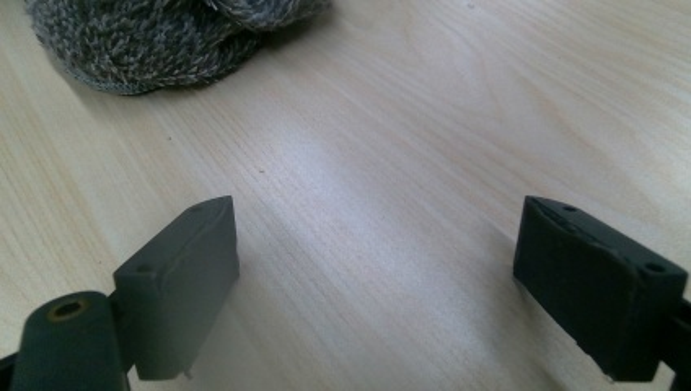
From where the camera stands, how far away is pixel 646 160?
11.9 centimetres

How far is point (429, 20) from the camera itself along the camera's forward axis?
0.507 feet

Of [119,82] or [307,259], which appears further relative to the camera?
[119,82]

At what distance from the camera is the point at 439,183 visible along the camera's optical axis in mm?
115

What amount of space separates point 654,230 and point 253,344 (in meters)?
0.122

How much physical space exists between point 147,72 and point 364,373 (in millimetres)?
120

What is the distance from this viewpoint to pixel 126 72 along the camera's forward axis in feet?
0.402

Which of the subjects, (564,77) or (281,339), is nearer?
(281,339)

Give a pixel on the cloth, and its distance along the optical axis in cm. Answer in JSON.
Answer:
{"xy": [165, 36], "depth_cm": 11.7}

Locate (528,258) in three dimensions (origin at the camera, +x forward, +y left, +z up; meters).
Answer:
(0.083, -0.043, -0.015)

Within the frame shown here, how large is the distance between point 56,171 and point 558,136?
0.172 metres

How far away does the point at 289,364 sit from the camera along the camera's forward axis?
8.9cm

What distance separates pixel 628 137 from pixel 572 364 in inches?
3.26

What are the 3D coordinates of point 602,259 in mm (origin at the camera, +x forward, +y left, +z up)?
(63, -46, -12)

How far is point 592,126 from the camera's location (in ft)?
0.412

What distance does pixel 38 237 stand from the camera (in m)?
0.106

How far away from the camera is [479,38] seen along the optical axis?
5.86 inches

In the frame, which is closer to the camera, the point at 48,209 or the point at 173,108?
the point at 48,209
